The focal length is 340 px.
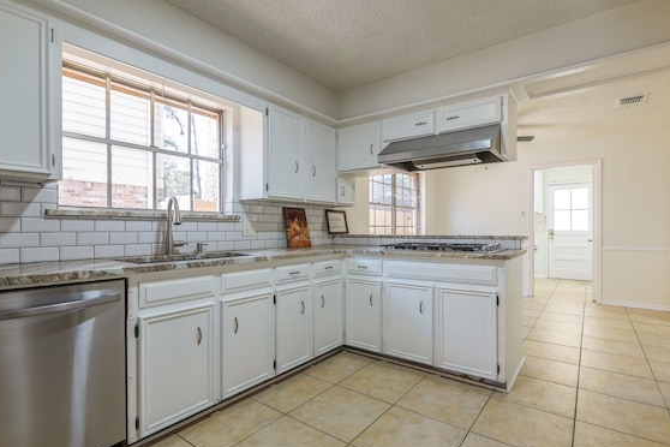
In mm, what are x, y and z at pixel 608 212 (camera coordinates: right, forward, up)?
(3986, 4678, 169)

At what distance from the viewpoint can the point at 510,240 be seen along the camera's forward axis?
2645mm

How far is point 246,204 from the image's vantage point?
298cm

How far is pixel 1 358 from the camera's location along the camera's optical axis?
53.6 inches

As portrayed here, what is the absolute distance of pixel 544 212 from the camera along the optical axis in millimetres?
6955

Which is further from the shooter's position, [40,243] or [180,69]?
[180,69]

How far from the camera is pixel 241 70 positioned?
272cm

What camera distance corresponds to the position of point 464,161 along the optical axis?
286cm

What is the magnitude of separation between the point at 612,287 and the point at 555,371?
314 cm

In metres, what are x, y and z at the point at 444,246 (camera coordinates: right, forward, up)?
(0.89, 2.65, -0.19)

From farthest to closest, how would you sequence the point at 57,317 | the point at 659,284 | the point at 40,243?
the point at 659,284 > the point at 40,243 > the point at 57,317

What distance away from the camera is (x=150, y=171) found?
2.45 m

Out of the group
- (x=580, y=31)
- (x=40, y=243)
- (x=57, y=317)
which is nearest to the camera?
(x=57, y=317)

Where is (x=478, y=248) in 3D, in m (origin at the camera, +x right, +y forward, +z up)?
(1.09, 2.50, -0.19)

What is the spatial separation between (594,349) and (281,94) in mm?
3647

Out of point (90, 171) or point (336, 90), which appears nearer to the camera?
point (90, 171)

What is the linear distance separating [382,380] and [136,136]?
2.43m

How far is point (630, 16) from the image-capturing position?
2089 millimetres

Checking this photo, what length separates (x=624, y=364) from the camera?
2584 mm

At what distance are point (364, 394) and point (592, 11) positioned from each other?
3.02 metres

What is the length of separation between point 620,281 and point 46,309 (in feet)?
20.0

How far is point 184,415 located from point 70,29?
2131 millimetres

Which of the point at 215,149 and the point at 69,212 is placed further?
the point at 215,149
